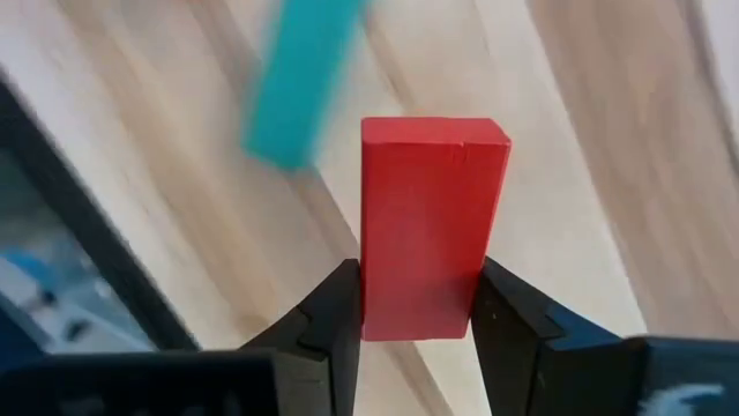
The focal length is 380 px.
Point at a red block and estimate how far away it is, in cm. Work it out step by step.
Position in the image: (433, 225)
Edge pixels: (362, 229), (491, 230)
Size in the image = sqrt((491 - 362)^2 + (230 - 229)^2) = 129 px
Physical size ≈ 2.9 cm
Distance from the camera = focal length * physical size / size in the image = 380 * 2.9 / 129 = 8.5 cm
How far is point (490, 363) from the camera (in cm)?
8.2
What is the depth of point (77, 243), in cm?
16.4
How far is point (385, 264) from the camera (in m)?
0.088
